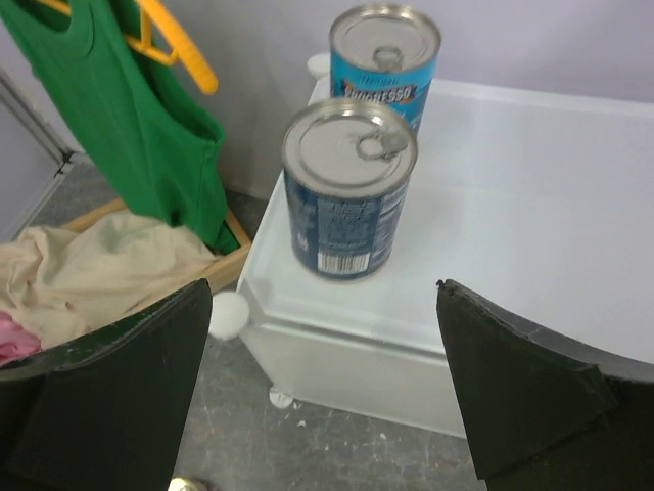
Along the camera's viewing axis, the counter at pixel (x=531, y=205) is 34.6 centimeters out.
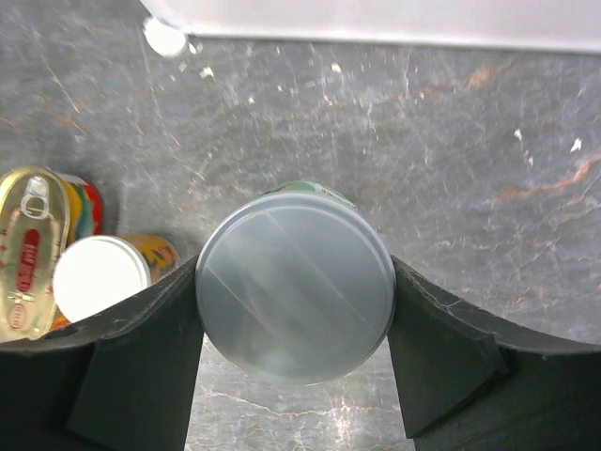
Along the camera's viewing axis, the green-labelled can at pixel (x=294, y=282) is 12.0 centimeters out.
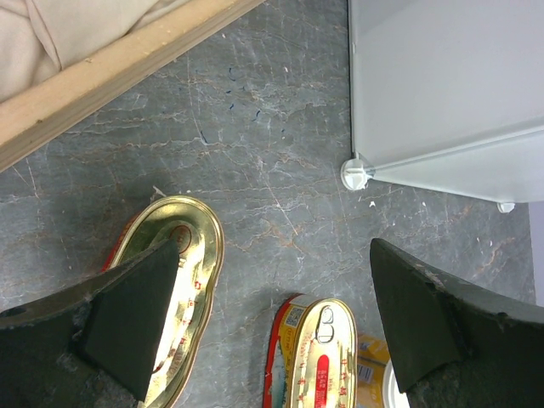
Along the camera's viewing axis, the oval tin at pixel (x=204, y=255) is 23.2 centimeters out.
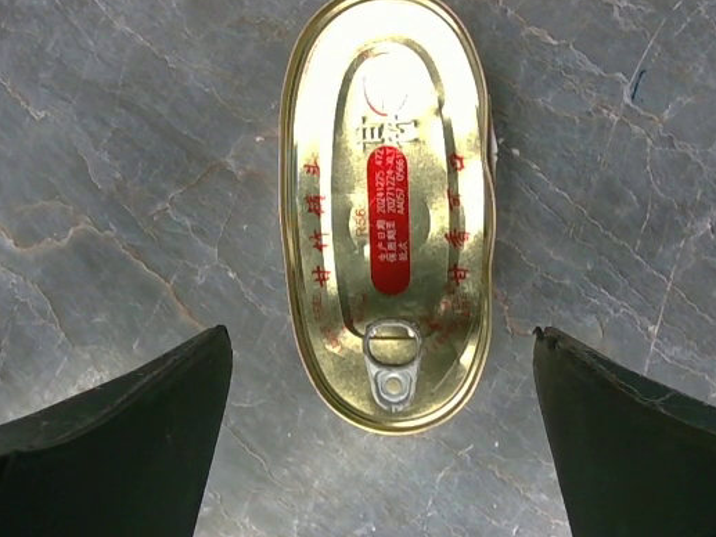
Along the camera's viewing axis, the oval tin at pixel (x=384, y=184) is 18.2 centimeters out.
